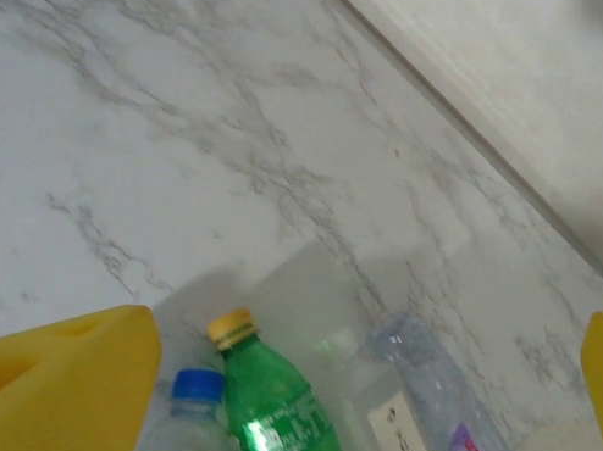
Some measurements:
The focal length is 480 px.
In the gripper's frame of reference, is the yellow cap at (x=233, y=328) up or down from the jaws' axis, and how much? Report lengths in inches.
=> You'd move 6.3 inches down.
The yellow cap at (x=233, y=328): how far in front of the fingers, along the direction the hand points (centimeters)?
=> Roughly 15.2 centimeters ahead of the tips.
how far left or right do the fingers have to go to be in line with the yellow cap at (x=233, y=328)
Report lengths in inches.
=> Roughly 3.5 inches left.
